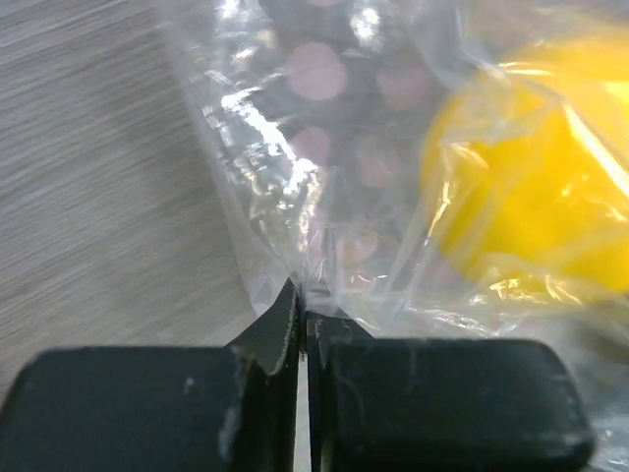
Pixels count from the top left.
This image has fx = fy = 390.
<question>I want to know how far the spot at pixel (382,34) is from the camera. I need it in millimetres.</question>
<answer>Depth: 213 mm.</answer>
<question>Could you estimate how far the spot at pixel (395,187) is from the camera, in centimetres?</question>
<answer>I'd say 21.9 cm.</answer>
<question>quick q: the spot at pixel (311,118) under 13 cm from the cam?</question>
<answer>no</answer>
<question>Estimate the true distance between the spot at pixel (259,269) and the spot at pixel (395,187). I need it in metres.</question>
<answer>Estimated: 0.089 m.</answer>
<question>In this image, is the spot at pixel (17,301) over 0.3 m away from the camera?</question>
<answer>no</answer>
